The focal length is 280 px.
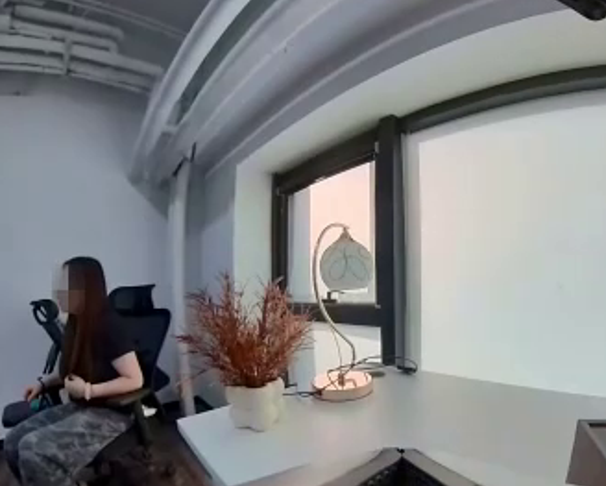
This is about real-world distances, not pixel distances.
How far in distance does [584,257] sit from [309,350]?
1.554 metres

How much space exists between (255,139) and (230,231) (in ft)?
1.860

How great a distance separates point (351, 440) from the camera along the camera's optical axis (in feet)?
1.252

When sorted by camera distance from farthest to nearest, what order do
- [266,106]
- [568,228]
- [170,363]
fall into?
[170,363], [266,106], [568,228]

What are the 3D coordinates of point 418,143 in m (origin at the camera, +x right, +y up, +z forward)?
(0.499, 0.483, 1.233)

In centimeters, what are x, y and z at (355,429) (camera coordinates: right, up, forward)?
(7.4, -32.2, 41.5)

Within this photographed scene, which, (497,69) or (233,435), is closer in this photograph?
(233,435)

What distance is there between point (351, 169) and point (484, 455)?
1408 millimetres

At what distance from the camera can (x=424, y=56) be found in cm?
85.9

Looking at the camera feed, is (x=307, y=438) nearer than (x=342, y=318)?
Yes

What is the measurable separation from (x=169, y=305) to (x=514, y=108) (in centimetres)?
271.2

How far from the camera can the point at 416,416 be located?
0.425 meters

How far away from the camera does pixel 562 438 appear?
0.760 feet

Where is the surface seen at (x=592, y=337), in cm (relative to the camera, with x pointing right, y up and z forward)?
(90.7, -25.8, 54.5)

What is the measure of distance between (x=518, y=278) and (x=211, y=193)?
2084mm

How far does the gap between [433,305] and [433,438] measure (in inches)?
31.72

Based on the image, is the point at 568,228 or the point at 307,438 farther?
the point at 568,228

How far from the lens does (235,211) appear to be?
181.3 centimetres

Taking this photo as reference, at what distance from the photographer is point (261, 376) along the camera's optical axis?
1.535 feet

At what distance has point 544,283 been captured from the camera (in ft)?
2.347

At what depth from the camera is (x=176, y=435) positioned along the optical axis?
6.222 feet

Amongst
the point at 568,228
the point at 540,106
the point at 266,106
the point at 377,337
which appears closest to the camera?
the point at 568,228

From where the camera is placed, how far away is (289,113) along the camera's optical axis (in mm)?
1480
